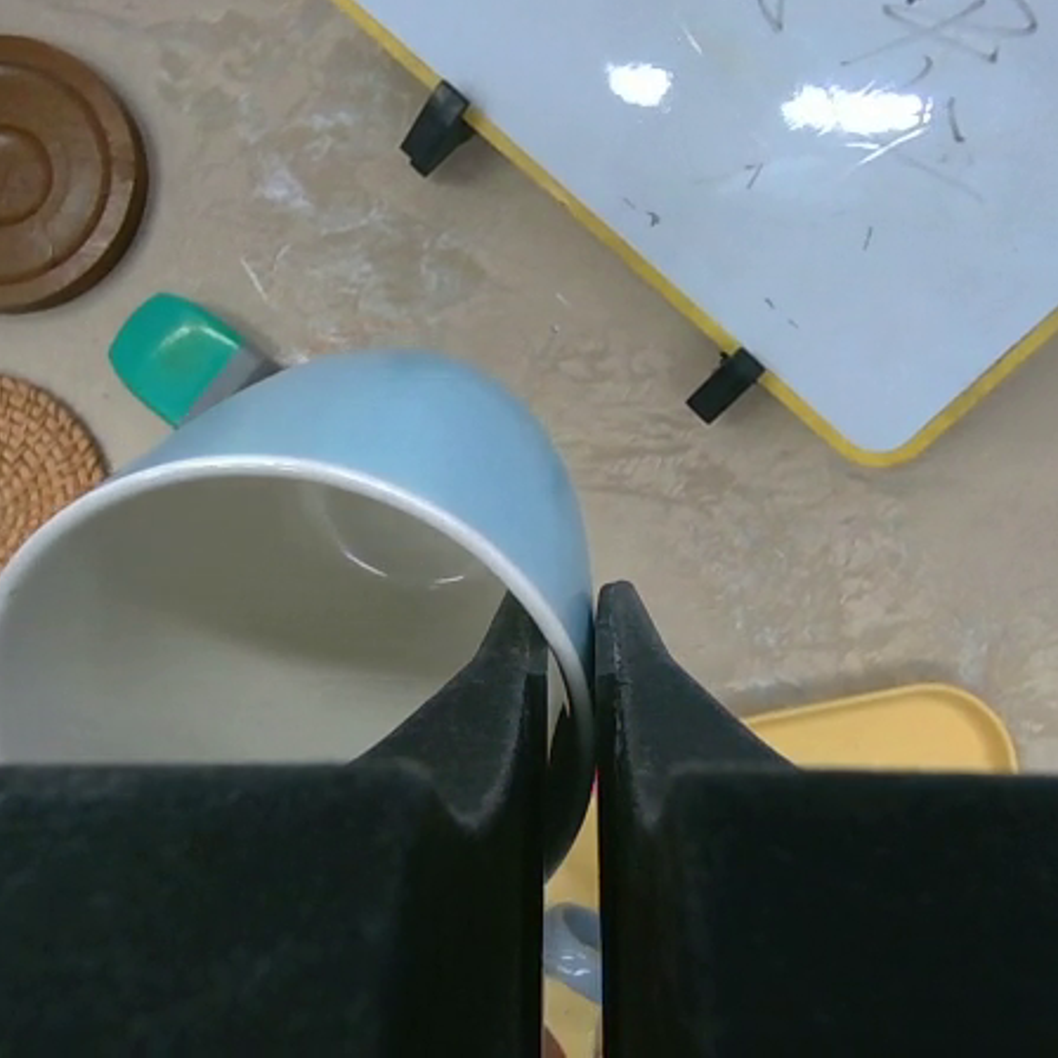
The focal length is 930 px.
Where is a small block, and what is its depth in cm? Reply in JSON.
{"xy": [171, 350], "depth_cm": 34.9}
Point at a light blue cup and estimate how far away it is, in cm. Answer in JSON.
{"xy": [402, 459], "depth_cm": 11.5}
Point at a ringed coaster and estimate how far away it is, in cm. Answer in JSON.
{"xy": [3, 171], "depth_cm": 36.4}
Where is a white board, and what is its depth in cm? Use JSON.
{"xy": [945, 138], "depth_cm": 30.1}
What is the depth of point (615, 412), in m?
0.375
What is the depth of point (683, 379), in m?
0.376
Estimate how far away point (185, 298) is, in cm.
35.2
